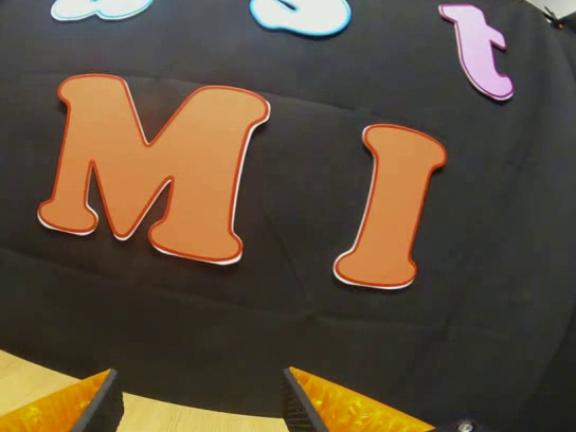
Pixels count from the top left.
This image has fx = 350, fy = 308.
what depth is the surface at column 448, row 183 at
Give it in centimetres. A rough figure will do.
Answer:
~52 centimetres.
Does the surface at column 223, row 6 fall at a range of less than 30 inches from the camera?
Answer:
Yes.
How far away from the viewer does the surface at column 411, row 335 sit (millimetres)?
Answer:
~551 millimetres.
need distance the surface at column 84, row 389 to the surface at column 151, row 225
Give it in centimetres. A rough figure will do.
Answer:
~39 centimetres.
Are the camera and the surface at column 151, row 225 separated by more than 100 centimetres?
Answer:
No.
